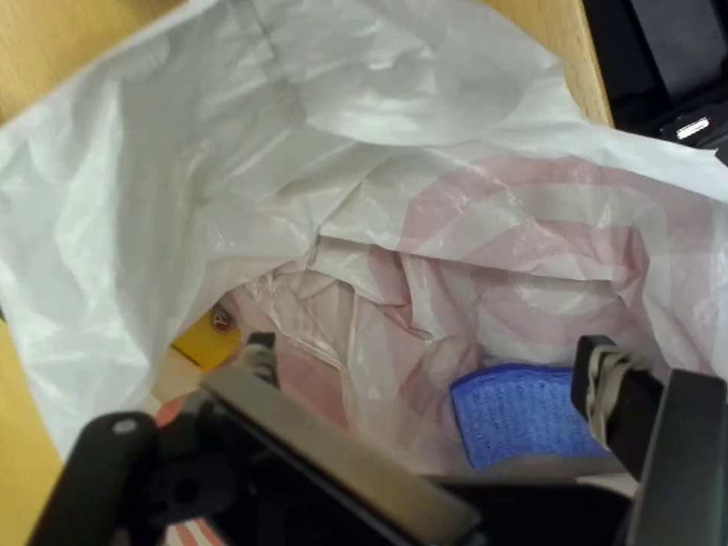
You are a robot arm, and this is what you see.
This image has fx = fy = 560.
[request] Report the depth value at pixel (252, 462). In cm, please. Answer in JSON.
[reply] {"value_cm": 9.6}
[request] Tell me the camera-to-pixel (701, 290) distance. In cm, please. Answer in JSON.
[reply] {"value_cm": 28.0}
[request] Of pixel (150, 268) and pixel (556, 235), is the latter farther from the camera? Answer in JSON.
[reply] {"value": true}
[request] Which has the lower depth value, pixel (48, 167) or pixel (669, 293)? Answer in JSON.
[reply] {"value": "pixel (48, 167)"}
